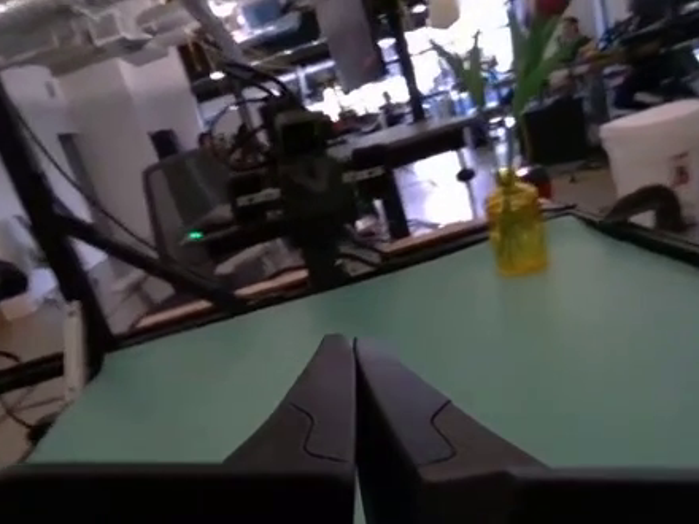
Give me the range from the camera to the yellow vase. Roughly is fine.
62 centimeters

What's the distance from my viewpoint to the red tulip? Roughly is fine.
51 centimeters

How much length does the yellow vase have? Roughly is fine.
11 centimeters

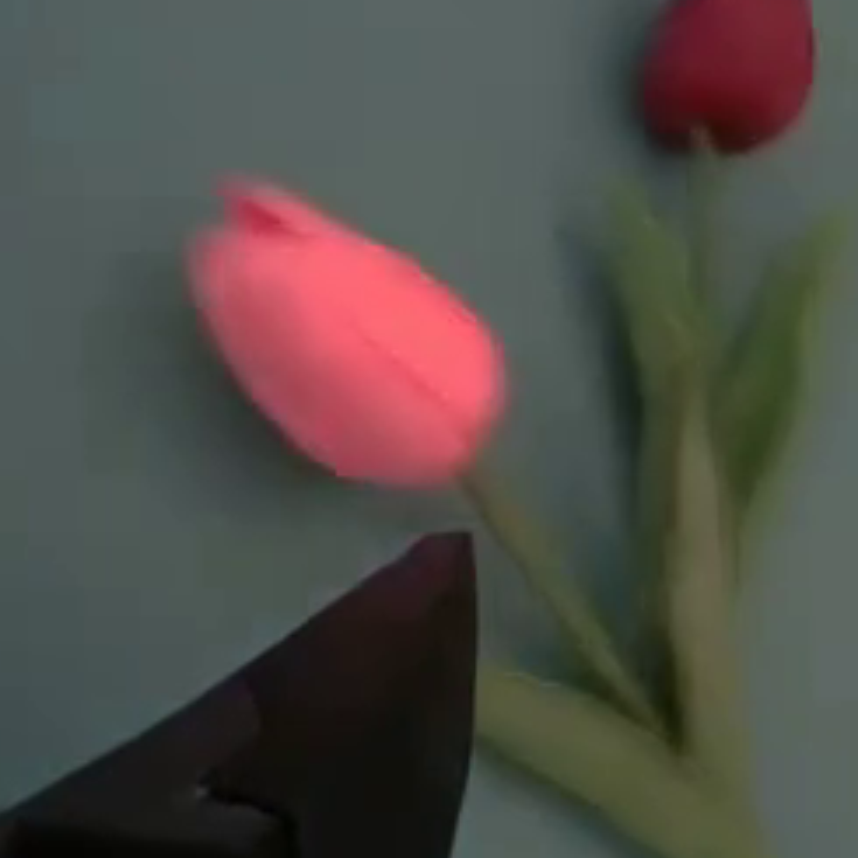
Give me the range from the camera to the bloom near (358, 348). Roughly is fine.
15 centimeters

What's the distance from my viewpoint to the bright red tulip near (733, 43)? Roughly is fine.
21 centimeters

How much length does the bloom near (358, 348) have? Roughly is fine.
5 centimeters

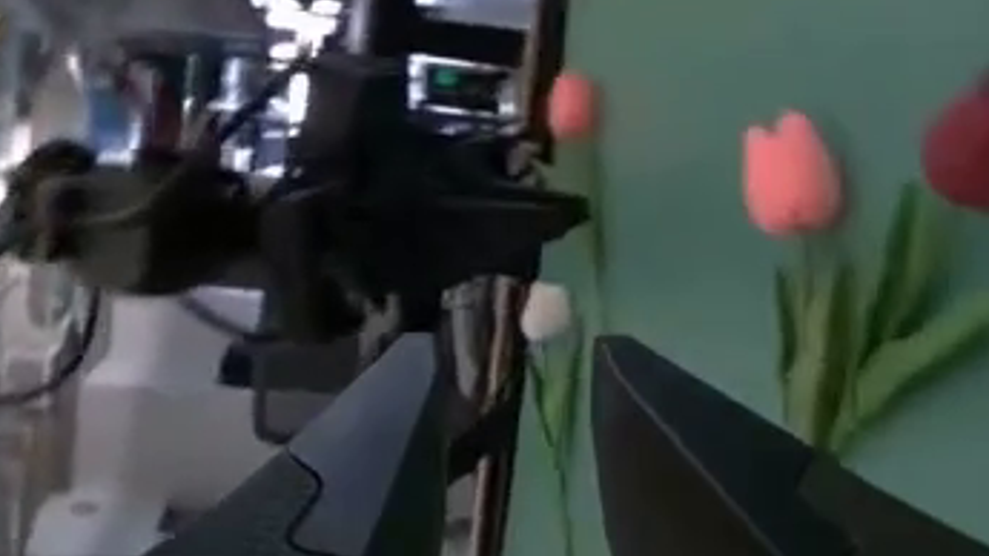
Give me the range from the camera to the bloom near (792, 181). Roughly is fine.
34 centimeters

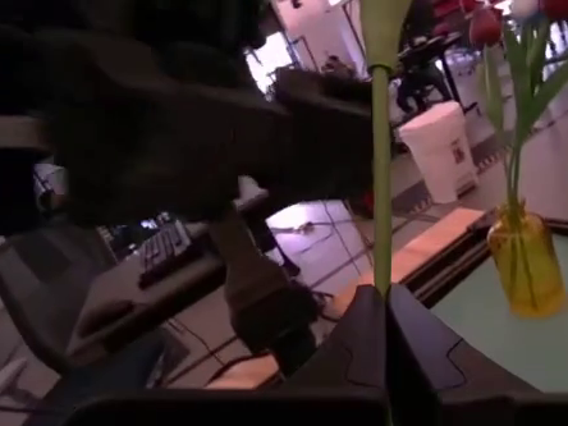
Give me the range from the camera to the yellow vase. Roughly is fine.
43 centimeters

